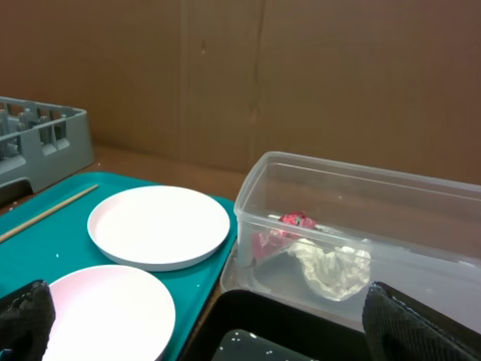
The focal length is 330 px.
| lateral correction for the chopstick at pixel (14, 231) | Left. |
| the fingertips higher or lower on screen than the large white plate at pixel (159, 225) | Lower. |
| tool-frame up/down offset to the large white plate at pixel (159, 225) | Down by 17.2cm. |
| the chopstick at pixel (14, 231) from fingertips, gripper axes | Left by 25.1cm, down by 16.4cm and forward by 28.0cm. |
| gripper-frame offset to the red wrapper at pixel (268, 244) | Right by 5.8cm, down by 11.5cm and forward by 18.6cm. |
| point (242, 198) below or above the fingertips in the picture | Above. |
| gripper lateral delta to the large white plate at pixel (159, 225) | Left by 6.6cm. |
